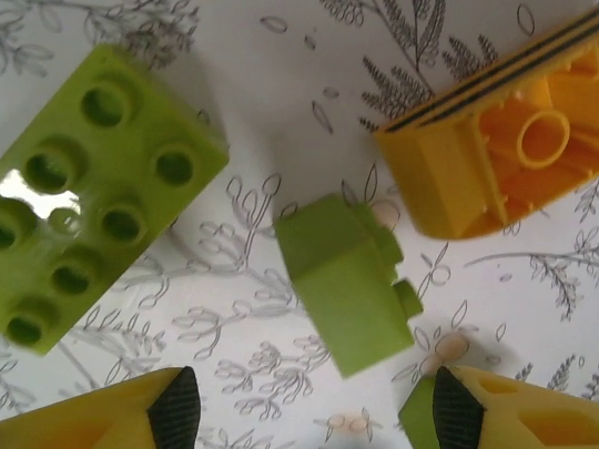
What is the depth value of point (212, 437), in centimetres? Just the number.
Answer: 14.3
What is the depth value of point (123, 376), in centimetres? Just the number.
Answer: 12.7
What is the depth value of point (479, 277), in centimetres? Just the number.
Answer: 13.6
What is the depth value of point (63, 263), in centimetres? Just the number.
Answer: 8.9
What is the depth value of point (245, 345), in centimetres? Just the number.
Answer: 13.1
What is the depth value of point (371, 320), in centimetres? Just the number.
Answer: 9.5
